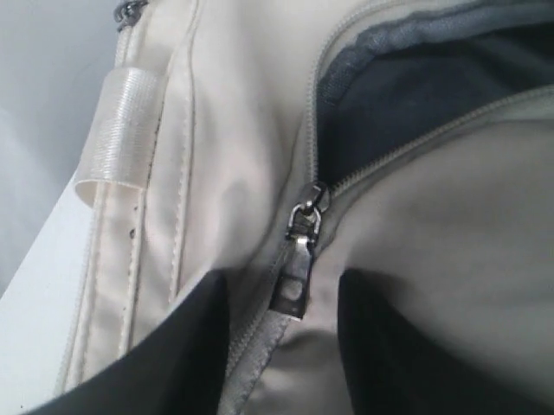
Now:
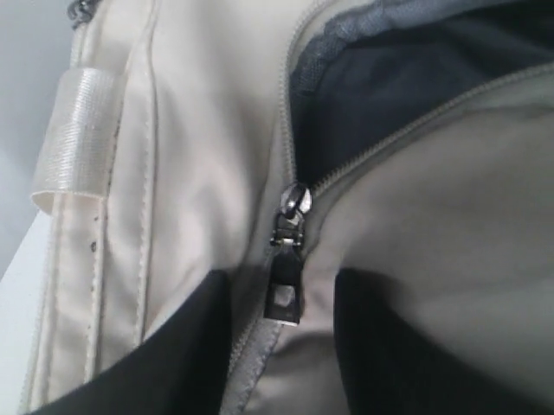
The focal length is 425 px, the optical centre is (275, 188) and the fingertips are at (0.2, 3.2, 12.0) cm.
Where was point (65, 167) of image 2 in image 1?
[110, 158]
